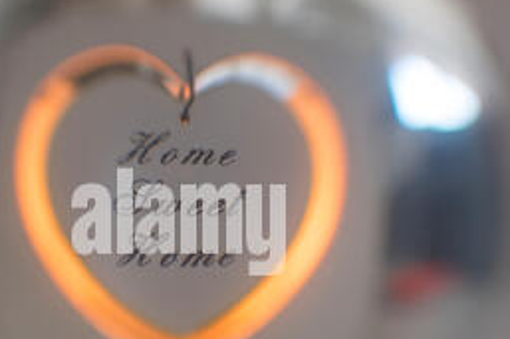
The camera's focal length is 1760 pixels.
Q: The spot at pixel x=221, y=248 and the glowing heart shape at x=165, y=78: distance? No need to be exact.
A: 3 cm.
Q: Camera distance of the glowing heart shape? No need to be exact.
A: 32 cm.
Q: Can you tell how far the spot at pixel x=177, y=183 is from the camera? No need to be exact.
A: 32 cm.
